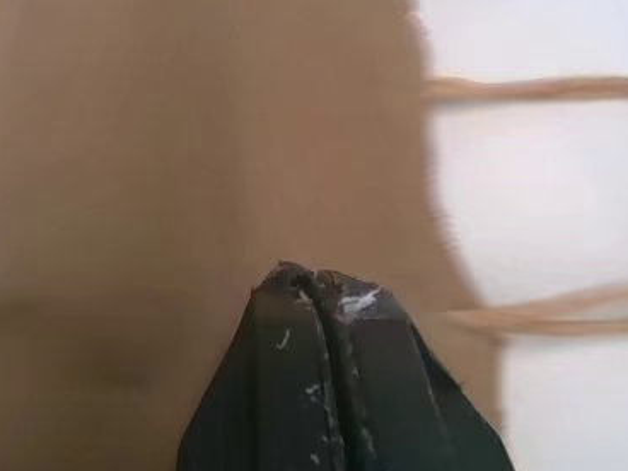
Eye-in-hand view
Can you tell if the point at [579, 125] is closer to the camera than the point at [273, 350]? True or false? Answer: false
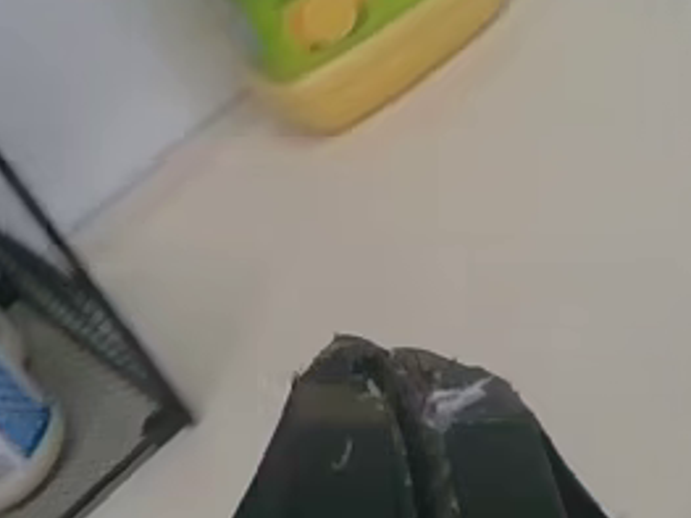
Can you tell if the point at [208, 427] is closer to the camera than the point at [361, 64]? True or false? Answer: true
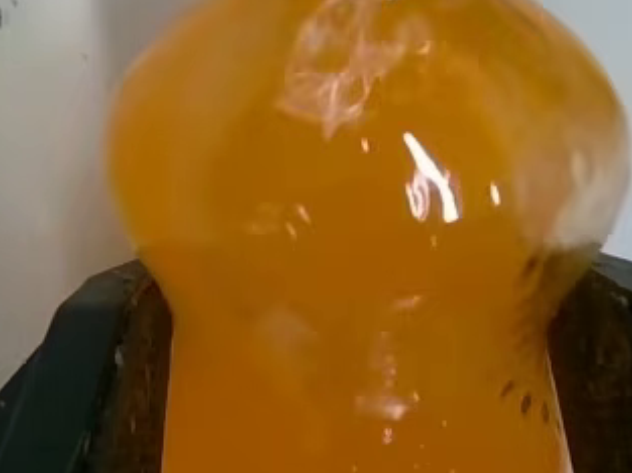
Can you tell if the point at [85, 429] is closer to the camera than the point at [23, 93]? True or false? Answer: true
